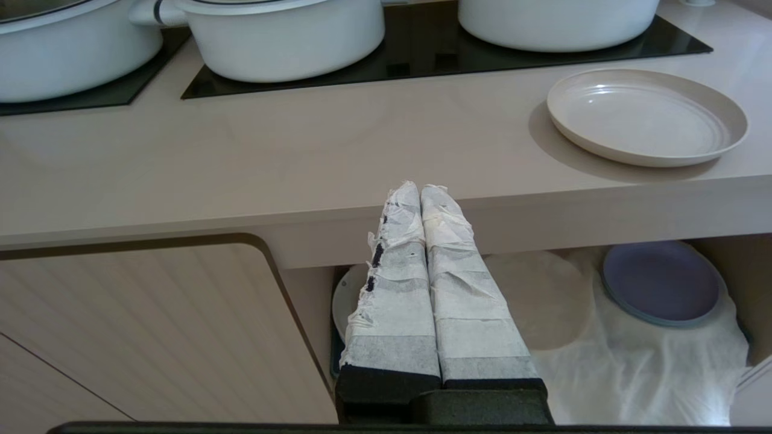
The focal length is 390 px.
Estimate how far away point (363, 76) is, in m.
0.60
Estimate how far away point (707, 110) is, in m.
0.46
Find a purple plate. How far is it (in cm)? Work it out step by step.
Location: (663, 282)
Endpoints: (604, 284), (723, 284)
Size in the image = 723 - 604 = 119 px
Actual size ≈ 22.4 cm
Depth = focal length * actual size / size in the image = 390 * 22.4 / 119 = 73.4 cm
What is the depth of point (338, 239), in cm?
43.0
